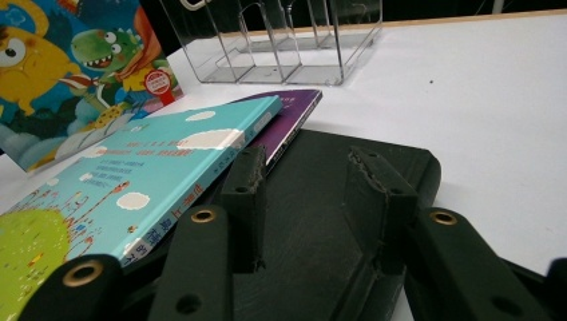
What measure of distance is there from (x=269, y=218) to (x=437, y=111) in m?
0.181

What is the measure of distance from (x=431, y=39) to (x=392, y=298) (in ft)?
1.098

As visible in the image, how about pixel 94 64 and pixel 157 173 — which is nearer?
pixel 157 173

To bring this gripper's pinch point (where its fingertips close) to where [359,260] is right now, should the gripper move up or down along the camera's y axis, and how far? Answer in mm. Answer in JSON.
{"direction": "down", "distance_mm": 37}

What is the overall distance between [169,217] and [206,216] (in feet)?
0.297

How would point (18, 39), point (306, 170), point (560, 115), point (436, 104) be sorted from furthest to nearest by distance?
1. point (18, 39)
2. point (436, 104)
3. point (560, 115)
4. point (306, 170)

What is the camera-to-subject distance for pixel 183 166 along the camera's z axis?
7.31 inches

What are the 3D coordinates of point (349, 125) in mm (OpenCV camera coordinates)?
(61, -32, 267)

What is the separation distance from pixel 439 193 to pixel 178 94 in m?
0.362

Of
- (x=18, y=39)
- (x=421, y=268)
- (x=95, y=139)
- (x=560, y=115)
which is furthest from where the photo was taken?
(x=95, y=139)

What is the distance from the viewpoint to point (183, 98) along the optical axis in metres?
0.419

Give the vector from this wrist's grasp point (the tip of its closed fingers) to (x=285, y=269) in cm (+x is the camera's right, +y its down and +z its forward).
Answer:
(-0.8, 4.4, 2.1)

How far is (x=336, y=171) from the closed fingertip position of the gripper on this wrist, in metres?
0.063

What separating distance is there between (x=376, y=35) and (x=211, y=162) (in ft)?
1.037

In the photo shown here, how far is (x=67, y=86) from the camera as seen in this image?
0.343 m

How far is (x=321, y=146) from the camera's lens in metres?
0.193

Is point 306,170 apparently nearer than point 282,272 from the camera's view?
No

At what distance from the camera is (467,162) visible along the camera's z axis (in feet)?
0.654

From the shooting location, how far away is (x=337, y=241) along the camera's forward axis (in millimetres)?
137

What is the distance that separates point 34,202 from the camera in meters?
0.266

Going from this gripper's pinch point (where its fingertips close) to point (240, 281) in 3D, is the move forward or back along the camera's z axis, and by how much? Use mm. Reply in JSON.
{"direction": "forward", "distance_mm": 22}

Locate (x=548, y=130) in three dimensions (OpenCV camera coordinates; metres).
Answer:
(0.186, -0.021, 0.202)

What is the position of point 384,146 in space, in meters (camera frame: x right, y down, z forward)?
(0.062, -0.008, 0.176)

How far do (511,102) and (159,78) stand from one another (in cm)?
39.4

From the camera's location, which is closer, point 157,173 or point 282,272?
point 282,272

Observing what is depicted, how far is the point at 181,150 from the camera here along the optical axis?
0.211 meters

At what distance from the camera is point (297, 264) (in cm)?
13.3
